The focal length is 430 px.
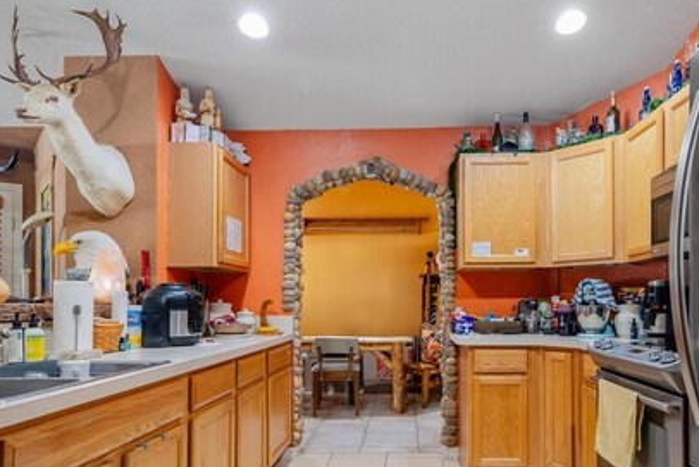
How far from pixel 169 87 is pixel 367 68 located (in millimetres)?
1378

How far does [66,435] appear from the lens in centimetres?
112

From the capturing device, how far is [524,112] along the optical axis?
331cm

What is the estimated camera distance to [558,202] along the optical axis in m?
3.00

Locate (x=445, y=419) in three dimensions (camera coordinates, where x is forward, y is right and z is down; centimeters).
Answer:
(324, 79, 152)

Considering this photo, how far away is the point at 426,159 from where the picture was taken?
3.68 m

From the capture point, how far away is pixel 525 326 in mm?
2972

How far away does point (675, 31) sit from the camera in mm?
2461

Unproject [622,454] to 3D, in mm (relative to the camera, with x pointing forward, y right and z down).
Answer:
(1563, 1138, 917)

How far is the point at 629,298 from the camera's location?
2.57m

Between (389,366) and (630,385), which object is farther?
(389,366)

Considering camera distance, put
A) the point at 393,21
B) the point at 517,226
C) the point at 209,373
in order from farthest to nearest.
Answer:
the point at 517,226 > the point at 393,21 > the point at 209,373

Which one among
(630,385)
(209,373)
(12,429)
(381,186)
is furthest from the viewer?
(381,186)

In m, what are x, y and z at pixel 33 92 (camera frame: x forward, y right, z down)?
(2.49, -1.59, -0.69)

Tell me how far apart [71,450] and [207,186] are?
2.20 m

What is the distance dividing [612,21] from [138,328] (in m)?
3.16

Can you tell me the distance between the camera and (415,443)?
3337 mm

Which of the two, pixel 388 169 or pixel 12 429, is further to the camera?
pixel 388 169

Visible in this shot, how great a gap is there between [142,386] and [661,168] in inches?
104

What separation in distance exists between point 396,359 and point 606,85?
3164 millimetres

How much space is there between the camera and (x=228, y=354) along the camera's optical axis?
2.09 m

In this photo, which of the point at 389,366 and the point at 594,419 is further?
the point at 389,366

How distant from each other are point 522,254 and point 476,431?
134 centimetres
